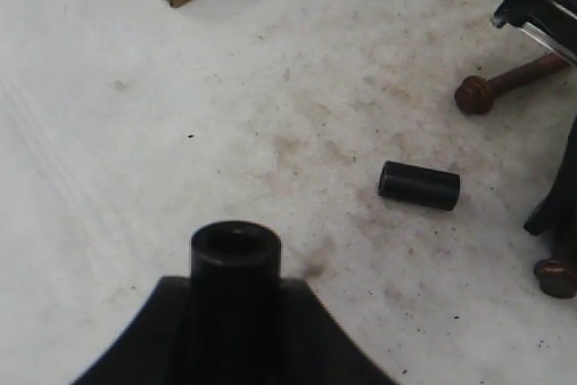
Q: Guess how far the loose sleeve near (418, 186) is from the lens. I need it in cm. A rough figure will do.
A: 26
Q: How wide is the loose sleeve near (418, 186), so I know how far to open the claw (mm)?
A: 17
